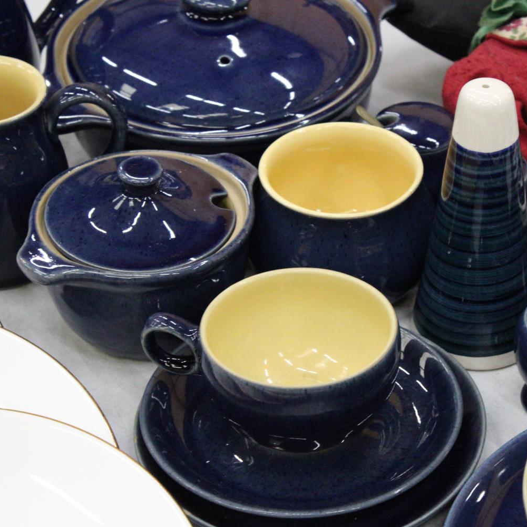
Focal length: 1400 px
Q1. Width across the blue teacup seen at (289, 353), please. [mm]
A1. 84 mm.

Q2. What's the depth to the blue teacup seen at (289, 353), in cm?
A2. 68.9 cm.

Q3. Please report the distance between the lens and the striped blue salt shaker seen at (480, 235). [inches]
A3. 26.9 in.

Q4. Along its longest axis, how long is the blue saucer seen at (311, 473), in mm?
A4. 140 mm.

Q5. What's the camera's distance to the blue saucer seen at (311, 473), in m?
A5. 0.637 m.

